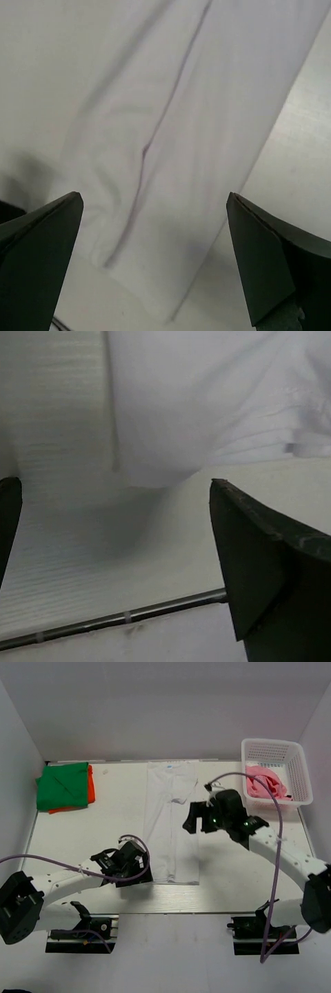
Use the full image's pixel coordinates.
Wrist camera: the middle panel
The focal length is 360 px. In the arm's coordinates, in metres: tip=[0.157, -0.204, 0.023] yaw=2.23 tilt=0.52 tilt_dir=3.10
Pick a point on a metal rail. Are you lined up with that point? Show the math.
Metal rail: pixel (115, 618)
Going straight down, the gripper lands at: (103, 468)
Error right in the image ≈ 0.004 m
Error up in the image ≈ -0.109 m
Image right, in the arm's axes = (cos(yaw), sin(yaw)) = (cos(2.23), sin(2.23)) = (-0.612, 0.790)
Image up, in the arm's axes = (-sin(yaw), cos(yaw)) = (-0.790, -0.612)
Move = error right × image right + error up × image up = 0.004 × (-0.612, 0.790) + (-0.109) × (-0.790, -0.612) = (0.084, 0.070) m
New position = tip + move = (0.157, -0.204) + (0.084, 0.070) = (0.241, -0.134) m
Length of the move = √(0.084² + 0.070²) = 0.109 m
Lined up (within 0.02 m)? 0.109 ≥ 0.02, so no
